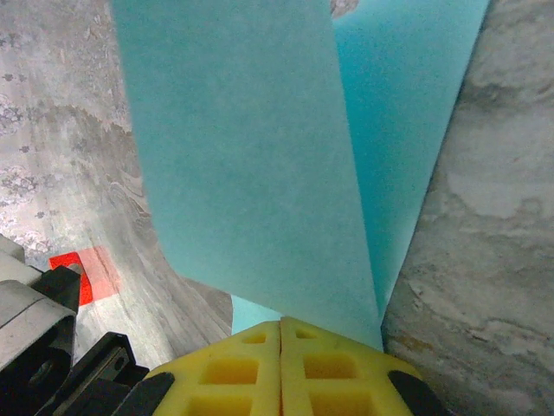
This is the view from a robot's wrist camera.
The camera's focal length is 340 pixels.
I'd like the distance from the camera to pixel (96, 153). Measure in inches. 9.2 inches.
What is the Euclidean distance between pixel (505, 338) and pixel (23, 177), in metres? 0.712 metres.
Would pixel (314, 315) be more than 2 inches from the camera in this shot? Yes.
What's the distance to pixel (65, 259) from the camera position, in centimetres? 39.2 centimetres.
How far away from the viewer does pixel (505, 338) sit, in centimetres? 5.3 centimetres.
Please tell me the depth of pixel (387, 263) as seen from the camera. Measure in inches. 2.6 inches.
